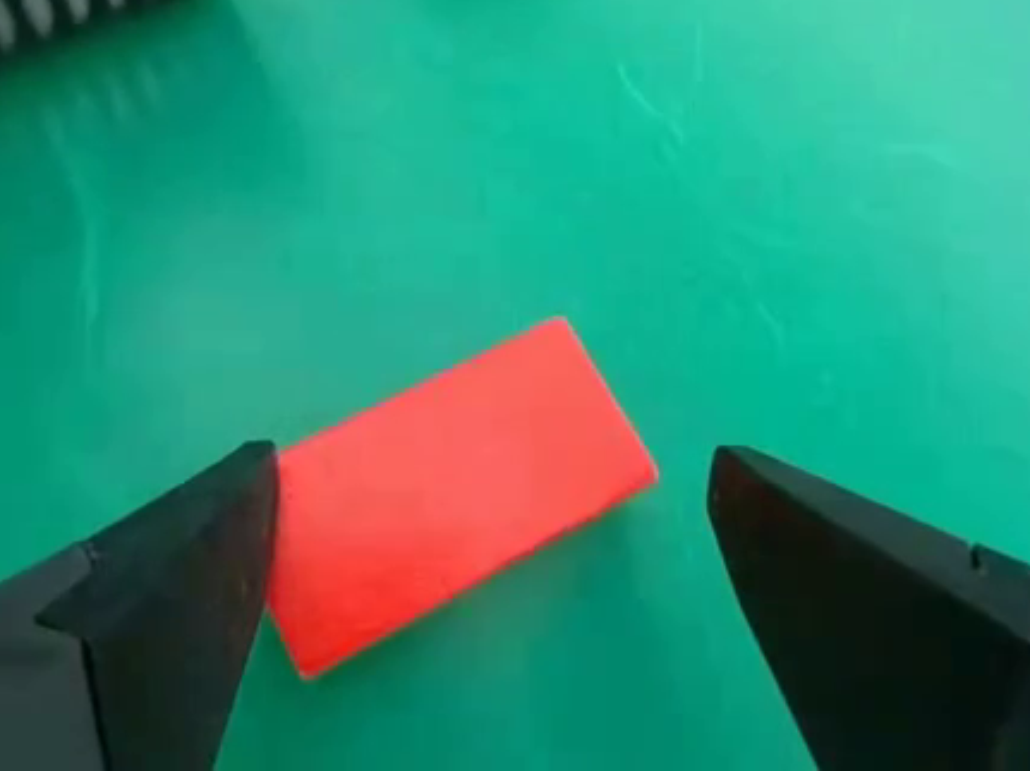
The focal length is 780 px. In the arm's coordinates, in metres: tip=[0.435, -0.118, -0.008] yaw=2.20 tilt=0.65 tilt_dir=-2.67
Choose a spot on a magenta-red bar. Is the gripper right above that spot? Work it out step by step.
Magenta-red bar: at (451, 492)
Going straight down, the gripper lands at: (492, 476)
Gap right in the picture ≈ -0.006 m
Gap up in the picture ≈ -0.003 m
Picture right, in the arm's axes = (cos(yaw), sin(yaw)) = (cos(2.20), sin(2.20)) = (-0.589, 0.808)
Picture up, in the arm's axes = (-sin(yaw), cos(yaw)) = (-0.808, -0.589)
Move = gap right * picture right + gap up * picture up = -0.006 * (-0.589, 0.808) + (-0.003) * (-0.808, -0.589) = (0.006, -0.003) m
Target = tip + move = (0.435, -0.118) + (0.006, -0.003) = (0.441, -0.121) m
Distance to move = sqrt(0.006^2 + (-0.003)^2) = 0.007 m
Lined up (within 0.02 m)? 0.007 < 0.02, so yes
